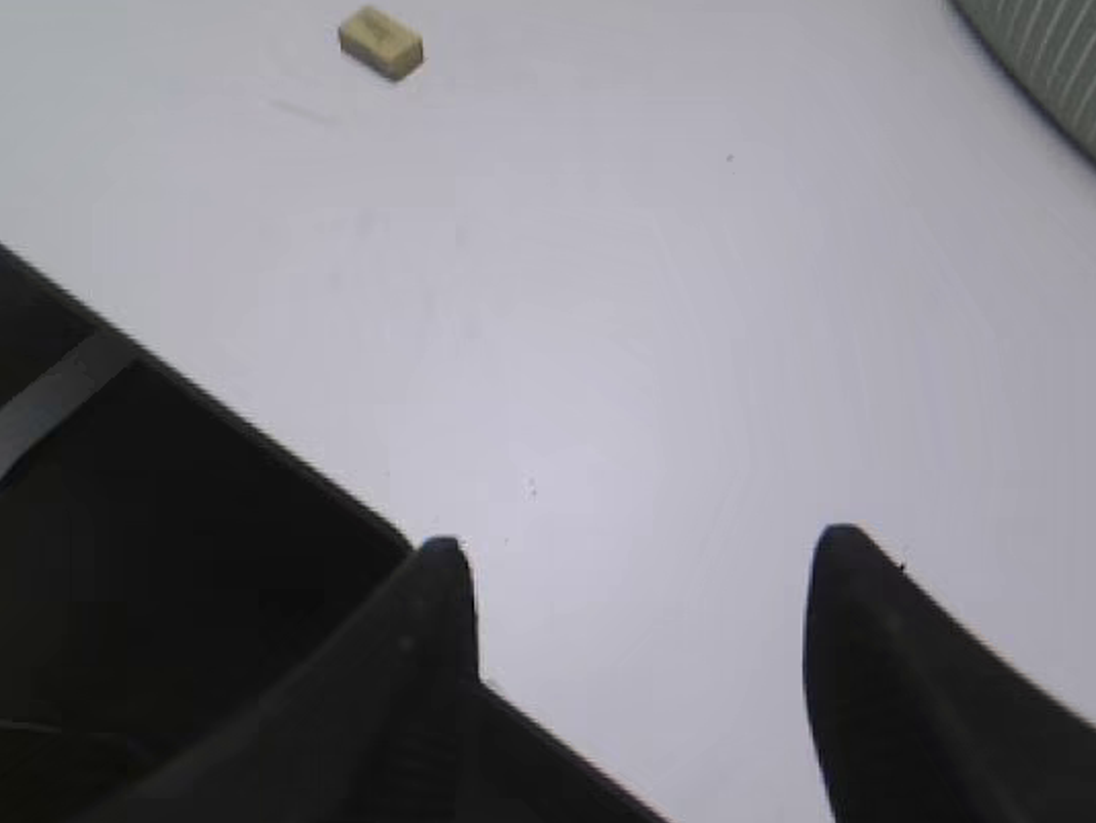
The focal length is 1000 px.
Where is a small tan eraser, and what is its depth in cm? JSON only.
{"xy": [372, 35], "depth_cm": 44.8}
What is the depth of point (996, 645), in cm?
35.1
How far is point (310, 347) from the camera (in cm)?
38.1
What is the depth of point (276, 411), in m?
0.367
